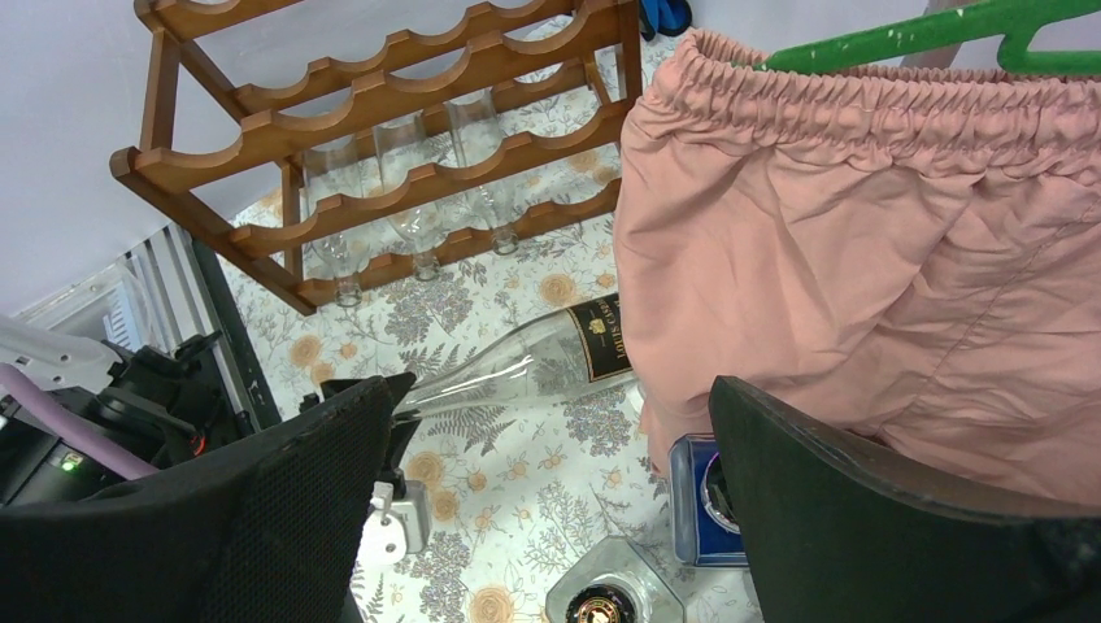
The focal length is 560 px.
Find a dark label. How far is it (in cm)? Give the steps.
Position in the image: (593, 314)
Endpoints: (592, 300), (614, 374)
Size in the image = √((614 - 592)² + (374 - 300)²) = 77 px
True size ≈ 7.0 cm
Distance = focal length · true size / size in the image = 560 · 7.0 / 77 = 50.9 cm
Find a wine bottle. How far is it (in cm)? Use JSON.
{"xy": [556, 360], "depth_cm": 49.7}
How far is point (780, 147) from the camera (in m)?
0.23
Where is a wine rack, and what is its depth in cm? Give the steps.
Position in the image: (159, 171)
Endpoints: (112, 157), (568, 157)
Size in the image = 568 - 112 = 456 px
True size ≈ 38.5 cm
Distance = focal length · true size / size in the image = 560 · 38.5 / 456 = 47.3 cm
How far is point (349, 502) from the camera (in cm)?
11.9
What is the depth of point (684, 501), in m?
0.27
